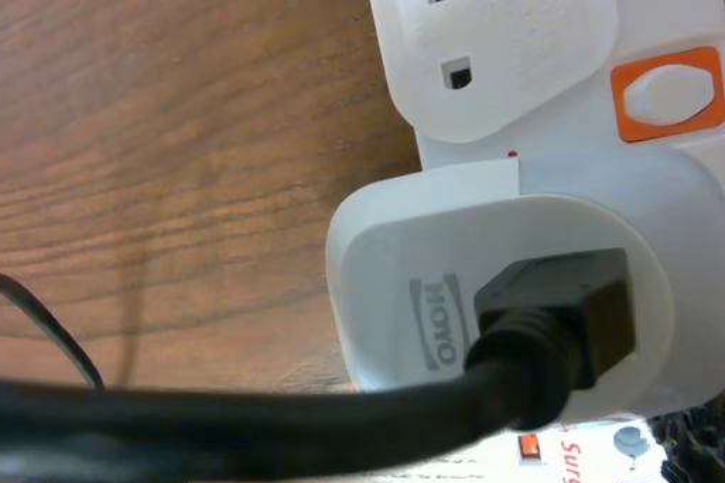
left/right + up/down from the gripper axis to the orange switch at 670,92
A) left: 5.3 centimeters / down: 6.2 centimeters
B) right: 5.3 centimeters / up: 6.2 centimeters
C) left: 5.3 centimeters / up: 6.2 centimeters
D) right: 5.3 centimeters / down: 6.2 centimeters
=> B
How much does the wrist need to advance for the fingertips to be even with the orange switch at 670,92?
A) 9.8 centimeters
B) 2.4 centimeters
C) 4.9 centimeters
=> B
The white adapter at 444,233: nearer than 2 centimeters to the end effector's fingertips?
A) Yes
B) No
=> B
